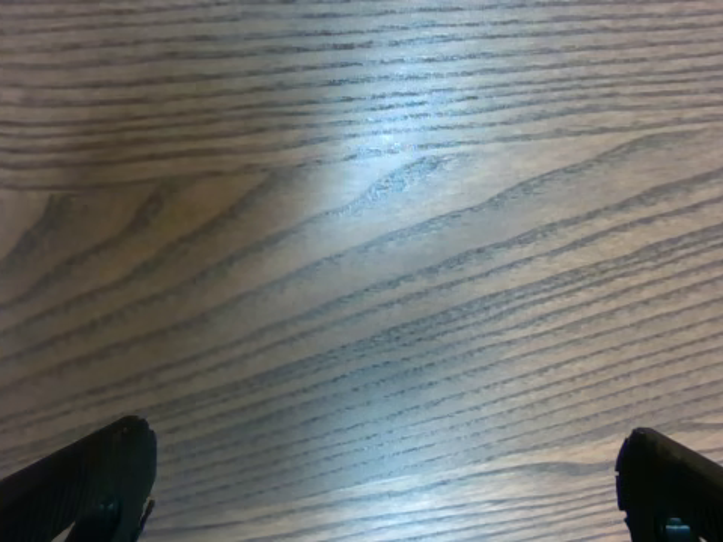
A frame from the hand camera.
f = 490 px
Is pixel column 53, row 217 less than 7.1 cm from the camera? No.
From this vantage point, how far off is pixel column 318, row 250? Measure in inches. 6 in.
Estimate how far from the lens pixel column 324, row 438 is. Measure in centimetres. 18 cm.
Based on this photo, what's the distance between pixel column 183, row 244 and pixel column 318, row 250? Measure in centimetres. 4 cm.
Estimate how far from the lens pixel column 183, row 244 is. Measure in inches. 6 in.
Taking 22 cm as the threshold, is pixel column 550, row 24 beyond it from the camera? No.
